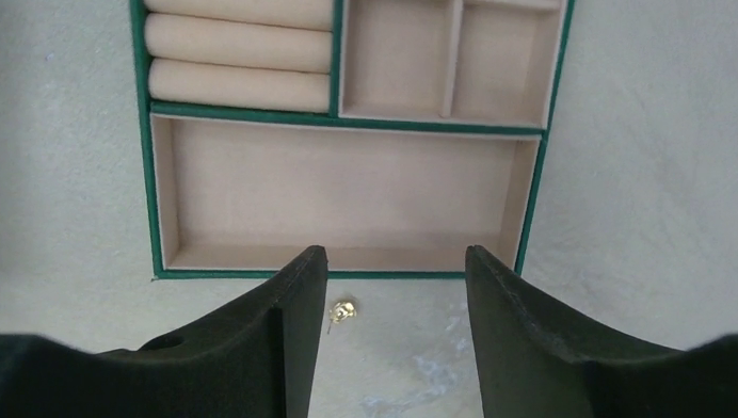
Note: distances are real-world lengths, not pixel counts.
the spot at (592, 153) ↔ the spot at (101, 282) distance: 23.1 centimeters
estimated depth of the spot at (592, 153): 21.3 centimeters
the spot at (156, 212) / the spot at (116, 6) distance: 7.6 centimeters
